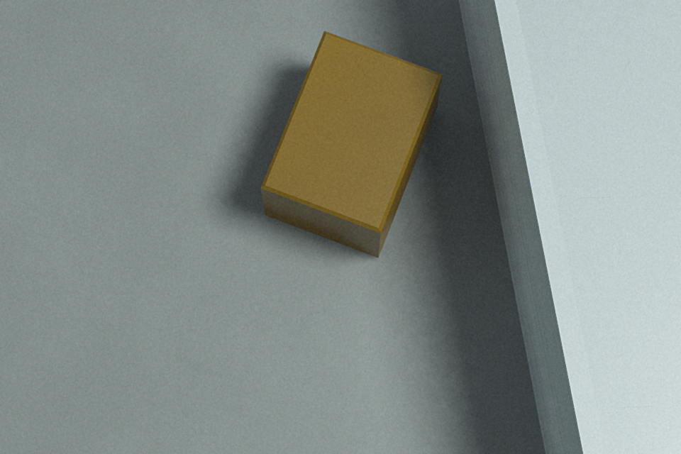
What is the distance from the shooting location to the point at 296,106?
1.756ft

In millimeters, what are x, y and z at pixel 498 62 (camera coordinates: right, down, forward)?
(39, -41, 512)

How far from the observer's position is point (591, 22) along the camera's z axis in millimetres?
573

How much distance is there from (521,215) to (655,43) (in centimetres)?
8.4

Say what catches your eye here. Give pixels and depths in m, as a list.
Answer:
- block (350, 144): 0.533 m

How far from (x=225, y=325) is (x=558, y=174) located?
100mm

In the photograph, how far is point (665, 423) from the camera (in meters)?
0.549

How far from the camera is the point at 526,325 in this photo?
545 mm

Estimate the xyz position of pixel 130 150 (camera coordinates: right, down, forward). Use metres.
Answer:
(-0.058, -0.021, 0.568)

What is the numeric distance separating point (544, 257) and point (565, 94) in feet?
0.308

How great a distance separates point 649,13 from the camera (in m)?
0.573

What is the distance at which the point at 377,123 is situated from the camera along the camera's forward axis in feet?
1.753

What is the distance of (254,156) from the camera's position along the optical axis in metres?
0.568

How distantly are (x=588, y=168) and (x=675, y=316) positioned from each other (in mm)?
47

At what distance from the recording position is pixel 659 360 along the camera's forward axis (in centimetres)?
55.3
